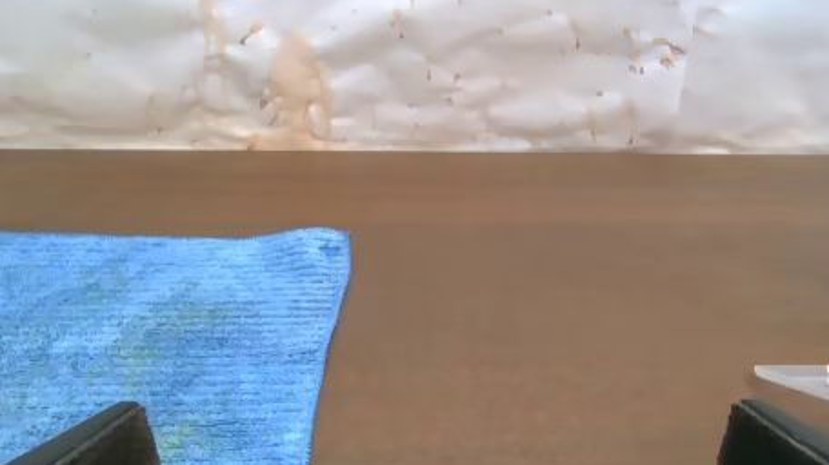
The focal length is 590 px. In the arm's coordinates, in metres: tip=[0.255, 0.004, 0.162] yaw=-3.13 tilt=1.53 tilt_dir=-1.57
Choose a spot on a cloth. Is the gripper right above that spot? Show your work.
Cloth: pixel (59, 326)
Going straight down, the gripper lands: below the image
Error right in the image ≈ -0.240 m
Error up in the image ≈ 0.211 m
Image right, in the arm's axes = (cos(yaw), sin(yaw)) = (cos(-3.13), sin(-3.13)) = (-1.000, -0.012)
Image up, in the arm's axes = (-sin(yaw), cos(yaw)) = (0.012, -1.000)
Move = error right * image right + error up * image up = -0.240 * (-1.000, -0.012) + 0.211 * (0.012, -1.000) = (0.243, -0.208) m
Target = tip + move = (0.255, 0.004) + (0.243, -0.208) = (0.498, -0.204) m
Length of the move = sqrt(0.243^2 + (-0.208)^2) = 0.320 m
Lined up (within 0.02 m)? 0.320 >= 0.02, so no
